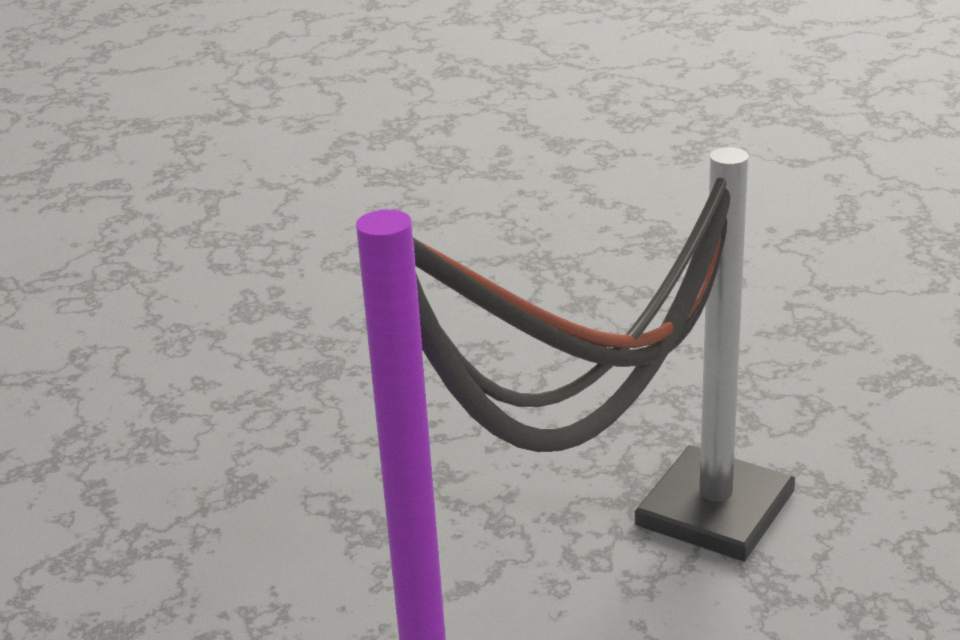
spatial distance the surface at [438, 573] to the surface at [769, 515] ... 35.9 centimeters
the surface at [709, 462] depth from viewpoint ... 92.0 centimeters
the surface at [648, 409] distance from viewpoint ... 104.9 centimeters
the surface at [373, 549] distance from lens ... 93.3 centimeters
the surface at [182, 473] observed depth ... 101.1 centimeters
nearest to cam (the surface at [438, 573]|the surface at [769, 515]) ... the surface at [438, 573]
distance from the surface at [648, 409] to the surface at [129, 219] ... 54.6 centimeters
